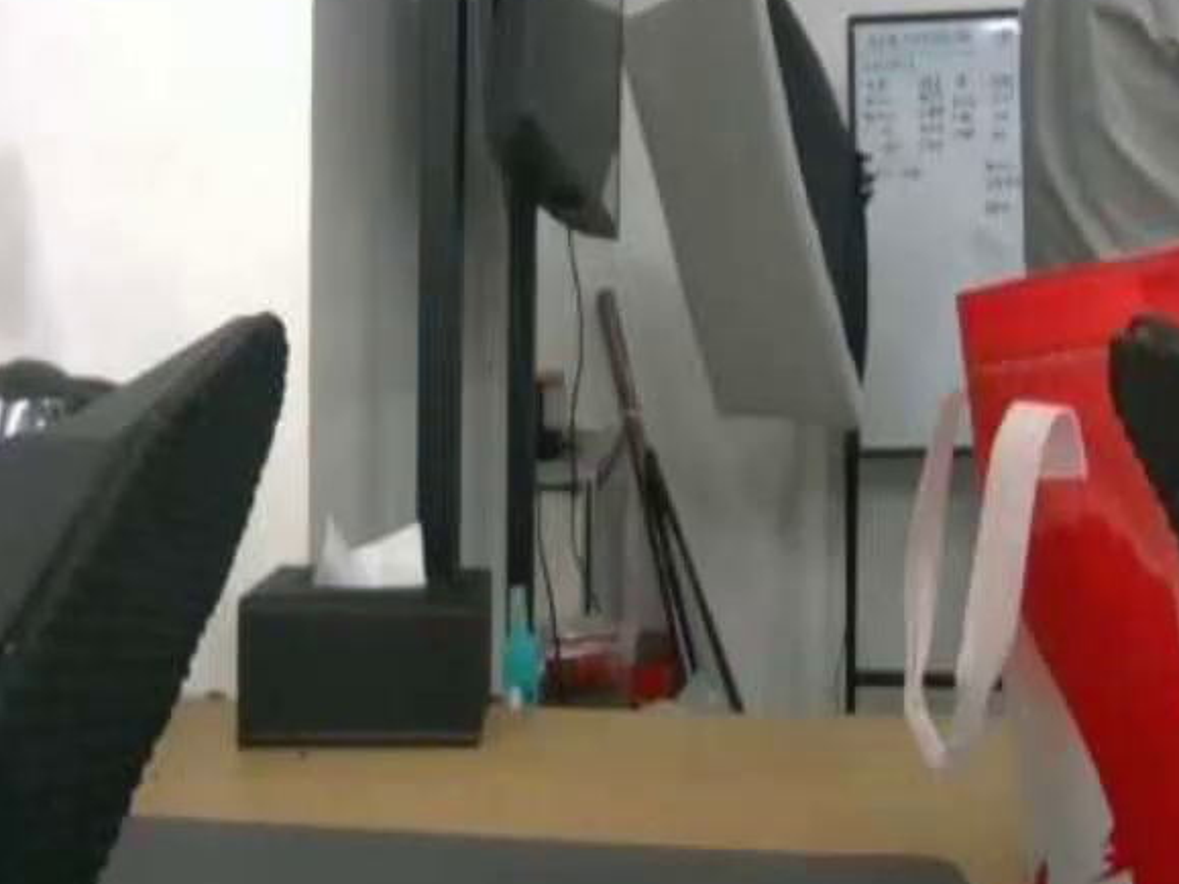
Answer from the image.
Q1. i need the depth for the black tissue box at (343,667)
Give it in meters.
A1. I'd estimate 0.818 m.

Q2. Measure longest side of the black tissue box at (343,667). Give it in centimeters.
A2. Somewhere around 20.5 cm.

